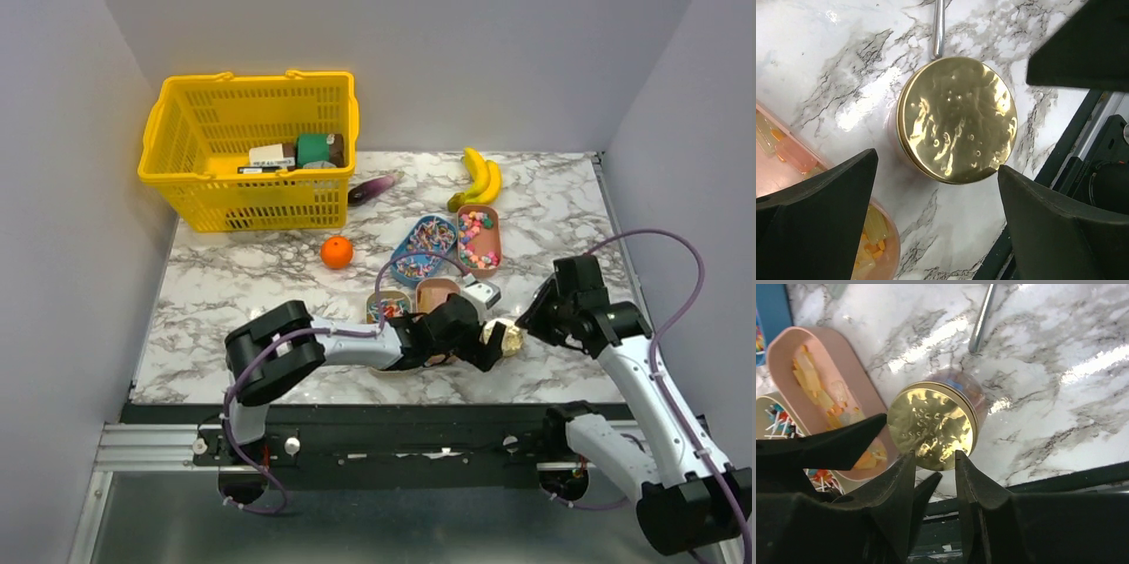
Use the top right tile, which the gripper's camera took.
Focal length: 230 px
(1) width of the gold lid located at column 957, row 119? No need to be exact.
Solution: It measures about 83mm.
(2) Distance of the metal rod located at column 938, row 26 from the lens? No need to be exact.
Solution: 199mm.
